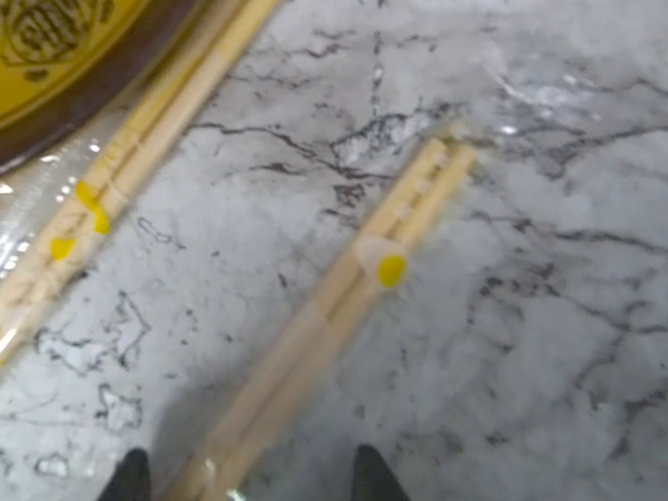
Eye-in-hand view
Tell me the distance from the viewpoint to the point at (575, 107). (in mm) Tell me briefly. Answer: The point at (575, 107) has a depth from the camera of 106 mm.
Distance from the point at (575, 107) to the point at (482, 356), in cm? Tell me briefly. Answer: Taking depth into account, the point at (482, 356) and the point at (575, 107) are 4.7 cm apart.
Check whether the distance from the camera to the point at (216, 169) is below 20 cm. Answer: yes
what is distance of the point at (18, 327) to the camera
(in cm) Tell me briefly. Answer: In camera coordinates, the point at (18, 327) has a depth of 9.6 cm.
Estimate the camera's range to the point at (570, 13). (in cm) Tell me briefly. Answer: Looking through the camera, the point at (570, 13) is about 10.4 cm away.
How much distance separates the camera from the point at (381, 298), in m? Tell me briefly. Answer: From the viewpoint of this photo, the point at (381, 298) is 0.105 m away.
